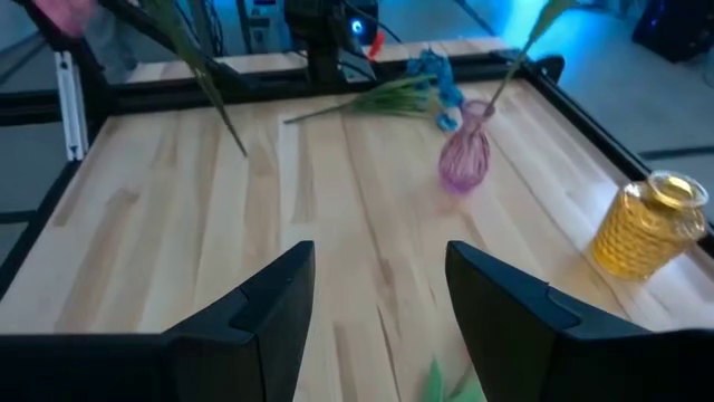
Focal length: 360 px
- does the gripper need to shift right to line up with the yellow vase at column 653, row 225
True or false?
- True
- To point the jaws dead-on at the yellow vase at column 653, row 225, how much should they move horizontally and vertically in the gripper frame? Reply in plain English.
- To line the gripper up with the yellow vase at column 653, row 225 in its own frame, it should move 9.9 in right and 3.1 in down.
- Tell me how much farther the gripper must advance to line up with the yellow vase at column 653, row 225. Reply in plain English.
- The yellow vase at column 653, row 225 lies ahead of the gripper tips, along the gripper axis, by 7.5 in.
